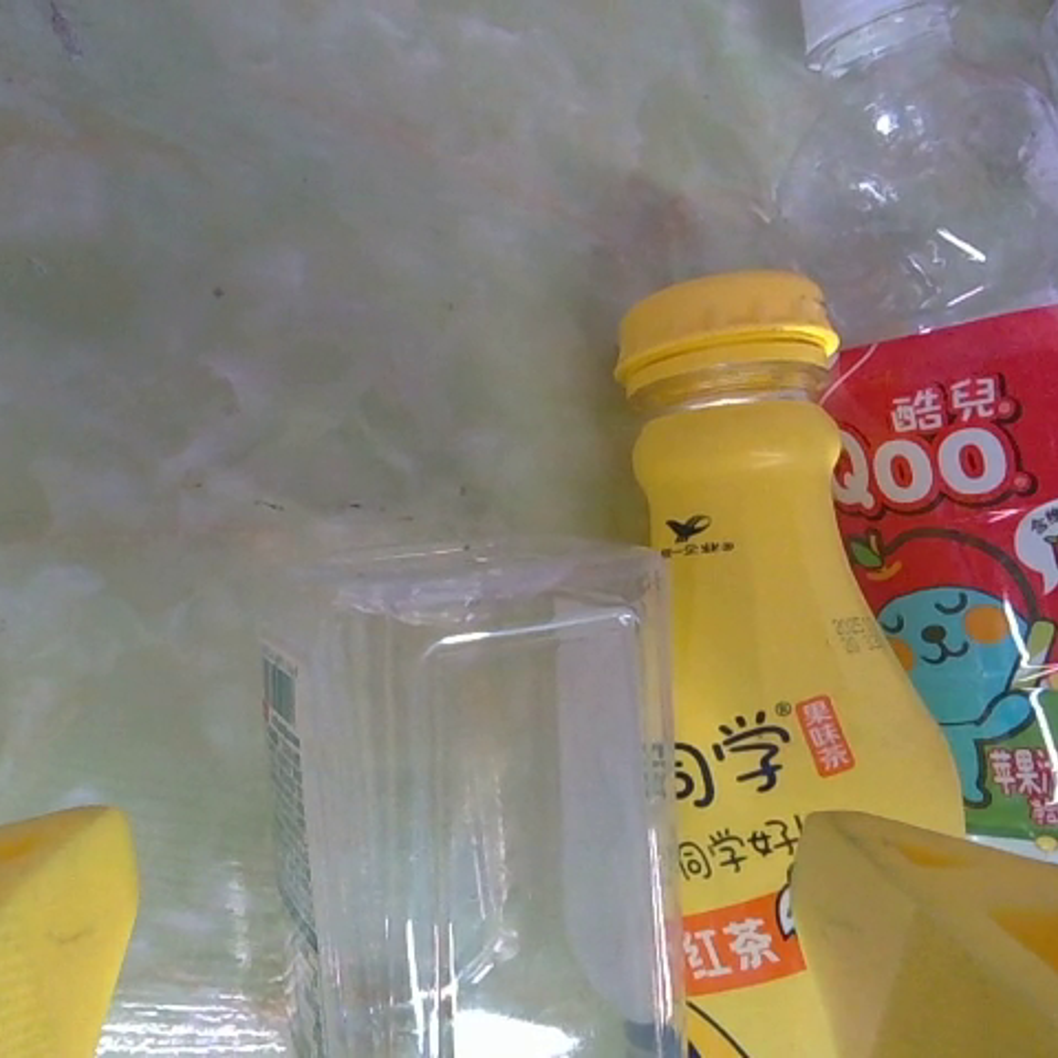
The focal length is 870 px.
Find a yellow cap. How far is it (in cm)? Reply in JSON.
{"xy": [735, 318], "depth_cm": 16.4}
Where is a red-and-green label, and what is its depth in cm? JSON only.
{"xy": [986, 512], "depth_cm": 17.7}
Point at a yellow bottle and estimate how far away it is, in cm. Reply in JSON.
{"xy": [799, 715], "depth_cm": 14.7}
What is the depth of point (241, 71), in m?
0.161
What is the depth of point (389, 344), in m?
0.174
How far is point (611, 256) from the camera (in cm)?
19.7
